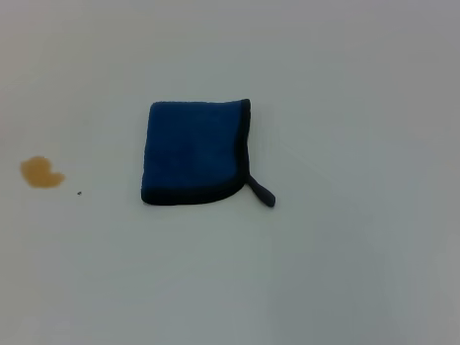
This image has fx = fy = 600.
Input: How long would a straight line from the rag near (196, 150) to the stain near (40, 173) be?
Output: ~16.3 centimetres
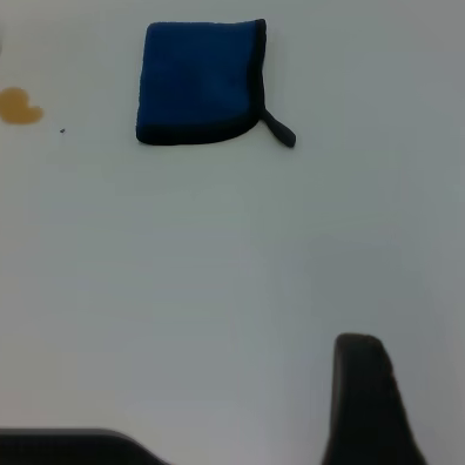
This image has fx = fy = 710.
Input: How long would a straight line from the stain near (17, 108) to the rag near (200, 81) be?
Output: ~16.0 centimetres
